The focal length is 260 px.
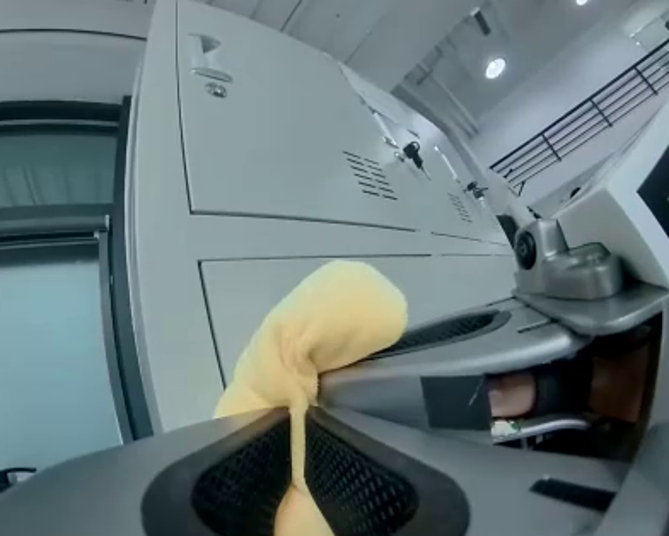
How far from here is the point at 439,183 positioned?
484 mm

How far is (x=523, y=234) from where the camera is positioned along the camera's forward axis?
0.12 m

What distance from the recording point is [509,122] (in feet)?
16.71

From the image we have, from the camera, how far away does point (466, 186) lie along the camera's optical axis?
602 millimetres

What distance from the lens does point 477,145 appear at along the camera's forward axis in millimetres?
5653

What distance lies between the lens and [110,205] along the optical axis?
684mm

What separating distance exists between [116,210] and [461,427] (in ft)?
3.43

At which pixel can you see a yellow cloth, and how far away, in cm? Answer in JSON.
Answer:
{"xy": [313, 335], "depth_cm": 10.4}

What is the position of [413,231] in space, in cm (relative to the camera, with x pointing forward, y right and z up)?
(30.6, 9.5, 4.4)

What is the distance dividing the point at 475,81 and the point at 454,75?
63.2 centimetres

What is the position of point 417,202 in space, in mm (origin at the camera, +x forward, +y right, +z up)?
(357, 116, 92)

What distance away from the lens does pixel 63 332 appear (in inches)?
20.13

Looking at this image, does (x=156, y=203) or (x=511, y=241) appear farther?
(x=511, y=241)

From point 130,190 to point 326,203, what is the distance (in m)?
0.15

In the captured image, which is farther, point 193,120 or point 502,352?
point 193,120

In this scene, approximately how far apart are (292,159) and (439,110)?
6.11 meters

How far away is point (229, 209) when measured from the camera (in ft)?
0.50

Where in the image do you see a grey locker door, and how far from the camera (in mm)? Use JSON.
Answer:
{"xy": [434, 280], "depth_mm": 287}
